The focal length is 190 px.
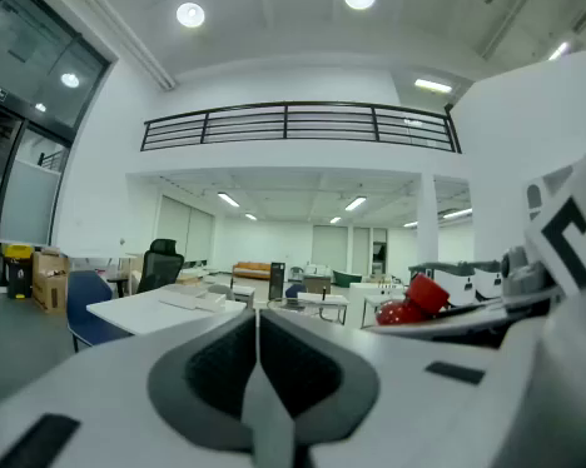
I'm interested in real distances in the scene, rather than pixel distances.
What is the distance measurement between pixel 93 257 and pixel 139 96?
10.842 feet

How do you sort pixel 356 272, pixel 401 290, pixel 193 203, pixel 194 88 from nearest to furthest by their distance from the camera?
pixel 194 88, pixel 401 290, pixel 193 203, pixel 356 272

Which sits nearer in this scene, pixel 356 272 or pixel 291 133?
pixel 291 133

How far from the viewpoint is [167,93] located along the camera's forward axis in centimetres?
302.6

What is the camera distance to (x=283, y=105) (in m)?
2.74

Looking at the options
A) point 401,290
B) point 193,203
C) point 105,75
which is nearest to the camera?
point 105,75

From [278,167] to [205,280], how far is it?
4.65m

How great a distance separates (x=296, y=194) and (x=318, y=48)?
10.384 ft

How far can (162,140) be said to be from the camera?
2.80 m

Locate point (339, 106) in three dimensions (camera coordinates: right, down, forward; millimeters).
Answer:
(853, -2087, 2778)

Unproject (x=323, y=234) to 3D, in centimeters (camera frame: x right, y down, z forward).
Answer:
(121.5, 3.1, 754.9)

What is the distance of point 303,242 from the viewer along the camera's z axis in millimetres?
7361

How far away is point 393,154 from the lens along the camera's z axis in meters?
2.51

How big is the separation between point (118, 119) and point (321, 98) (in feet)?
12.38

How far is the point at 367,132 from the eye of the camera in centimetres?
272.2

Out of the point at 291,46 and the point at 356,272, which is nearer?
the point at 291,46

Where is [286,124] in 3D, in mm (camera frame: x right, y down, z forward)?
(-64, -1748, 2743)

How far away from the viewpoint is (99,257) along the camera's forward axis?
1.94m

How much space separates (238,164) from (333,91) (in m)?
2.23

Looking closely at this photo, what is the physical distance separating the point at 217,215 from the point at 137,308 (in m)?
6.70

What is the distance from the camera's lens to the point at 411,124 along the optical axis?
9.156 ft

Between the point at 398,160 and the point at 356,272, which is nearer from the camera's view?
the point at 398,160

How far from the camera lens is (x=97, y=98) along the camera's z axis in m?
1.60
